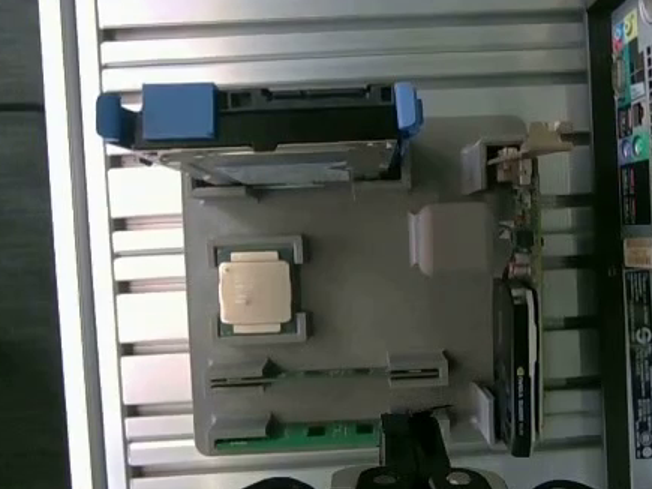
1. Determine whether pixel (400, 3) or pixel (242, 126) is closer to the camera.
pixel (242, 126)
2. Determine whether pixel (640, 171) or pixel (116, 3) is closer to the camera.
pixel (640, 171)
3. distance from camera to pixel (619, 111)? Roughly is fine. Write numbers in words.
thirty-four centimetres
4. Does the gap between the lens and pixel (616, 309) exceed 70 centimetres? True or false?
false
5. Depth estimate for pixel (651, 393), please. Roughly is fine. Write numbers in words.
thirty-five centimetres
